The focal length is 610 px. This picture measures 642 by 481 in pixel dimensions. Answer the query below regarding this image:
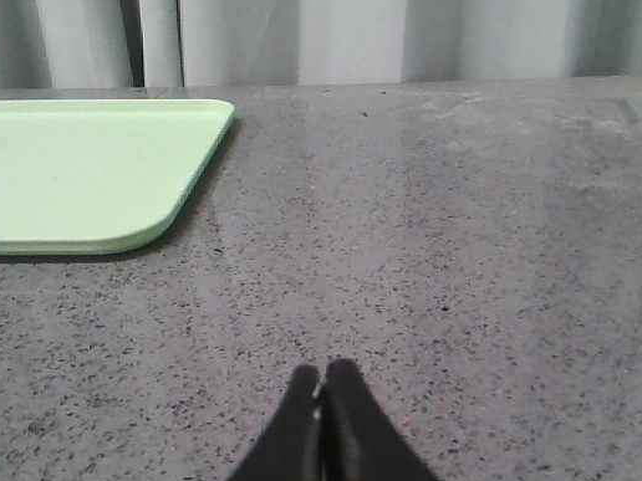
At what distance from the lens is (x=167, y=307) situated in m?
0.278

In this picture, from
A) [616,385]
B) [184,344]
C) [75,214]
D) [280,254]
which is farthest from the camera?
[75,214]

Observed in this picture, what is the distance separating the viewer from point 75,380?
23.6cm

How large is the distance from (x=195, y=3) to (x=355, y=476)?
0.596 m

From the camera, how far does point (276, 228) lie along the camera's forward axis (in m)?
0.346

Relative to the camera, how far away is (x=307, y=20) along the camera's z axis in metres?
0.616

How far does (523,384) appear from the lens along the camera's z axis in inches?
8.90

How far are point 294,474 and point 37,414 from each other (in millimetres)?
178

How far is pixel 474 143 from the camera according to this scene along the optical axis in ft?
1.514

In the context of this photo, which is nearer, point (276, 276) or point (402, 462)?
point (402, 462)

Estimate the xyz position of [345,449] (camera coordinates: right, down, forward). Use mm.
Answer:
(3, 28, 82)

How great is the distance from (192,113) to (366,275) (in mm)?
303

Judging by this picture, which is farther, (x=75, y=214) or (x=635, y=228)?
(x=75, y=214)

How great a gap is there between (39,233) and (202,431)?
0.621ft

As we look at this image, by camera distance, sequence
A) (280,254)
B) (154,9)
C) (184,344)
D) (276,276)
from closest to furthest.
(184,344), (276,276), (280,254), (154,9)

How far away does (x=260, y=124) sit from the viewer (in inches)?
20.42

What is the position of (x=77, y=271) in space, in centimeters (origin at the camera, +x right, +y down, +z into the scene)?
(-12.2, 1.6, 31.0)

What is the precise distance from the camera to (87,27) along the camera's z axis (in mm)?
632

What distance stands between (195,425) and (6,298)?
134 millimetres

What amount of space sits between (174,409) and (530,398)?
12.8cm

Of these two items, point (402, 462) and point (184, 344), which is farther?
point (184, 344)

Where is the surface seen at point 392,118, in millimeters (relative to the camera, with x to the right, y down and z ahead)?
(61, -104, 522)

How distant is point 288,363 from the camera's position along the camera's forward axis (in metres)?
0.241
